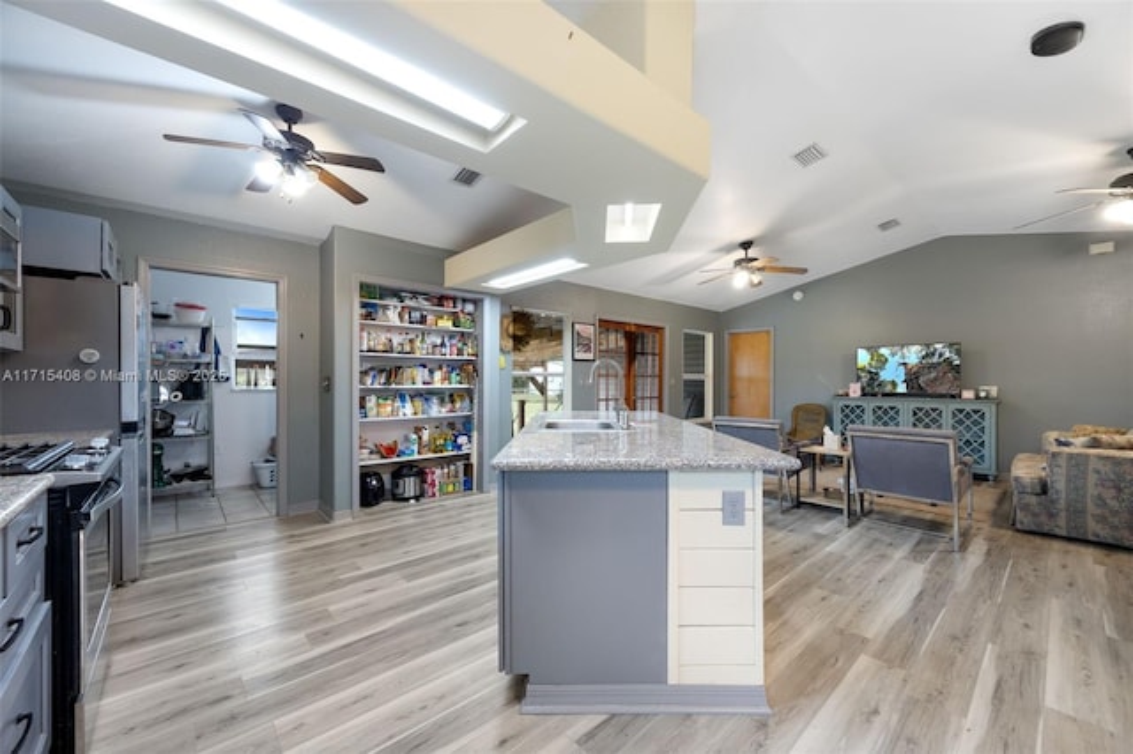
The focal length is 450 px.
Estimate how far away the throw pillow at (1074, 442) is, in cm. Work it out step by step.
Edge pixels: (1054, 441), (1094, 441)
True size ~ 30.1 cm
Apparent size = 1094 - 1054 = 40 px
Depth = focal length * true size / apparent size = 450 * 30.1 / 40 = 338.6 cm
